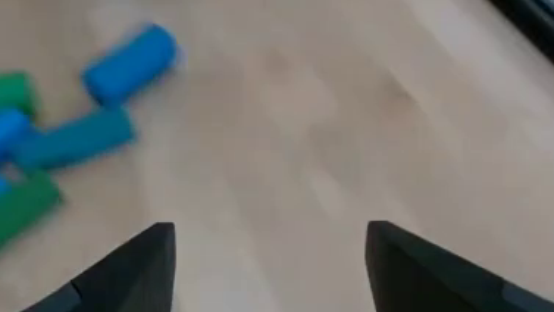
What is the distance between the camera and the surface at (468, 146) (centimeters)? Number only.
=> 31.4
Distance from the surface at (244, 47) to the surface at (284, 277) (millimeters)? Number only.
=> 174
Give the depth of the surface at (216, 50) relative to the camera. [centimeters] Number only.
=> 34.6
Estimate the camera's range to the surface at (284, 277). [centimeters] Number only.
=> 25.5
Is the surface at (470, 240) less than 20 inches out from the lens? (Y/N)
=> Y
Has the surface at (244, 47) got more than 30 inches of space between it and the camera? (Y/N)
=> N
